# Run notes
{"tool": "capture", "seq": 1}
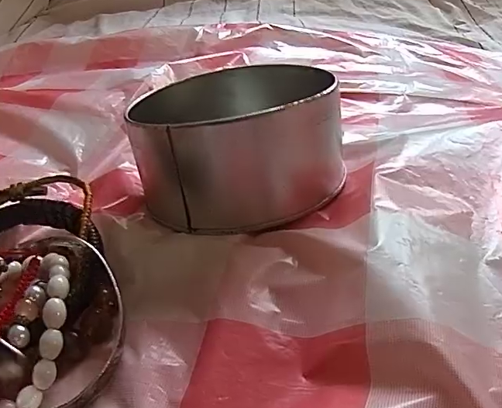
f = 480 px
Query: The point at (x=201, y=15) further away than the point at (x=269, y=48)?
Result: yes
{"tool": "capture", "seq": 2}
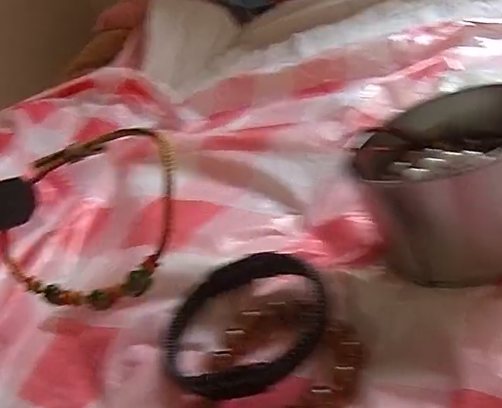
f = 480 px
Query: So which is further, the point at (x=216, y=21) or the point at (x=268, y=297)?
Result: the point at (x=216, y=21)
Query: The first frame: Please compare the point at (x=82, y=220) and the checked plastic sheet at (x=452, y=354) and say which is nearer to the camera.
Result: the checked plastic sheet at (x=452, y=354)
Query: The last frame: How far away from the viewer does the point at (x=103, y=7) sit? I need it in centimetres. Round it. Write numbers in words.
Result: one hundred twenty-five centimetres
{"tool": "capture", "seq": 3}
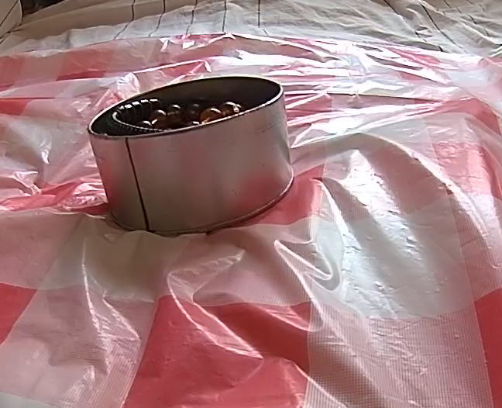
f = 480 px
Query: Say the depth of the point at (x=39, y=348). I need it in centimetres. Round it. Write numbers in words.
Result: fifteen centimetres
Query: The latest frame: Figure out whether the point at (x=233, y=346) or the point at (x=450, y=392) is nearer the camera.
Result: the point at (x=450, y=392)
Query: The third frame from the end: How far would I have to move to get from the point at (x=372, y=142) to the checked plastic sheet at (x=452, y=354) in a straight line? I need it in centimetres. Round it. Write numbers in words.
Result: fifteen centimetres
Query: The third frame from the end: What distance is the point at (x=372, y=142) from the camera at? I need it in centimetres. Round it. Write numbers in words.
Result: twenty-five centimetres
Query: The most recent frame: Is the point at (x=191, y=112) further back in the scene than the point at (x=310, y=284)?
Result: yes
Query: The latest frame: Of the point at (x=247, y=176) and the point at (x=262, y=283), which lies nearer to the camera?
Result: the point at (x=262, y=283)
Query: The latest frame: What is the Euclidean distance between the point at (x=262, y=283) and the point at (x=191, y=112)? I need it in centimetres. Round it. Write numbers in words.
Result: fourteen centimetres
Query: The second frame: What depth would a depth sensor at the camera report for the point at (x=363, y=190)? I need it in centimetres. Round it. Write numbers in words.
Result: eighteen centimetres
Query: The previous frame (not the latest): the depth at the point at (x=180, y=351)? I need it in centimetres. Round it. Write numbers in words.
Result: twenty-one centimetres
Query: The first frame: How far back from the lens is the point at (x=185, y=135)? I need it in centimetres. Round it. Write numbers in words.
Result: eighteen centimetres
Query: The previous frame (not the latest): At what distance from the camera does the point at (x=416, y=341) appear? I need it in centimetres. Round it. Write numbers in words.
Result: sixteen centimetres
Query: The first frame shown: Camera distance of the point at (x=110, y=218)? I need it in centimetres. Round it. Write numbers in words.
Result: twenty-one centimetres
